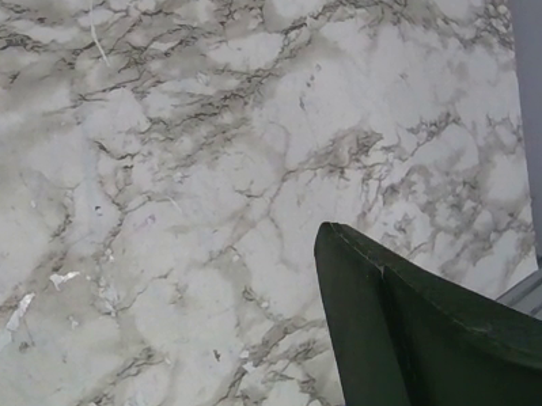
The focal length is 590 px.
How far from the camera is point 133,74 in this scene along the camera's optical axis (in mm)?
343

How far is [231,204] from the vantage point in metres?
0.405

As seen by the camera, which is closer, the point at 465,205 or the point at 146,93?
the point at 146,93

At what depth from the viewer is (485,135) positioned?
0.682 meters

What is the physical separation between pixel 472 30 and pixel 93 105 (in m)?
0.478

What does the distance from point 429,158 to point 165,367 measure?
347 mm

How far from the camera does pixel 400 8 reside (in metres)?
0.556

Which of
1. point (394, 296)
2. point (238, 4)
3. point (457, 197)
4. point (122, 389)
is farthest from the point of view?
point (457, 197)

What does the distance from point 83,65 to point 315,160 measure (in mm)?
211

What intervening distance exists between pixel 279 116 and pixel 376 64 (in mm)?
138

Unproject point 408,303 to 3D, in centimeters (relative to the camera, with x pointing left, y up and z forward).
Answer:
(-2.2, -1.6, 10.2)

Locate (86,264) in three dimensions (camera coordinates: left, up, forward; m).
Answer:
(0.104, -0.035, 0.323)

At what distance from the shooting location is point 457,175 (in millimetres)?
635

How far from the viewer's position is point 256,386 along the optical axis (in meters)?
0.426

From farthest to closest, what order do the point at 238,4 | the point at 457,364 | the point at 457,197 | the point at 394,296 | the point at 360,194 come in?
the point at 457,197
the point at 360,194
the point at 238,4
the point at 394,296
the point at 457,364

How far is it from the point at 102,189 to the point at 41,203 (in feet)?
0.127

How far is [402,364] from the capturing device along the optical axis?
105 millimetres

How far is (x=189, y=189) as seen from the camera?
37.7 cm

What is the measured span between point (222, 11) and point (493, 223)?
1.428 feet

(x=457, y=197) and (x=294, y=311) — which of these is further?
(x=457, y=197)

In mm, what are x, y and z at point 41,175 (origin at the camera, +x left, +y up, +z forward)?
(123, 14, 301)

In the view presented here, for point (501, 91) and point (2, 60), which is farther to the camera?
point (501, 91)

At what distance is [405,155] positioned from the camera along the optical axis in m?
0.564
